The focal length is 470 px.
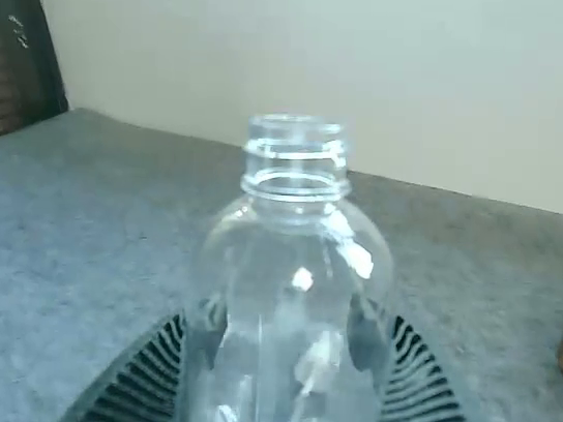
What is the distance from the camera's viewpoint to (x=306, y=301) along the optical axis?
12.1cm

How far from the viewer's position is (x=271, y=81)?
20.37 inches

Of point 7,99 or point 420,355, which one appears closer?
point 420,355

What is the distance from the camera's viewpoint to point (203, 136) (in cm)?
60.4

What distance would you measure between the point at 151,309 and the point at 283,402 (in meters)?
0.221

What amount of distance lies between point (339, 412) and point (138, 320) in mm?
223

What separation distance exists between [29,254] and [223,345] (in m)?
0.325

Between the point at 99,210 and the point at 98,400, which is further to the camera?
the point at 99,210

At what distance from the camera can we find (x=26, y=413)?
0.253m

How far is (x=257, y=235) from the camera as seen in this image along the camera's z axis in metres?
0.126

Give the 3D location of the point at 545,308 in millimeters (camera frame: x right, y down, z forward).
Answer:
(178, 66, 313)

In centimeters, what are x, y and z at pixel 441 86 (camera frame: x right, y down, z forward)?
(14.6, -11.3, 42.6)

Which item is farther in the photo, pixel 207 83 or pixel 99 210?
pixel 207 83

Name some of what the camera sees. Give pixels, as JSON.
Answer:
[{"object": "clear bottle", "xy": [294, 227]}]

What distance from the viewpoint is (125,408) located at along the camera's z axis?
0.107 m

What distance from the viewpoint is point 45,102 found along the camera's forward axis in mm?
704

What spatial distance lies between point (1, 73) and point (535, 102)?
661mm

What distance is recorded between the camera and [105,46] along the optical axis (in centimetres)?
62.6
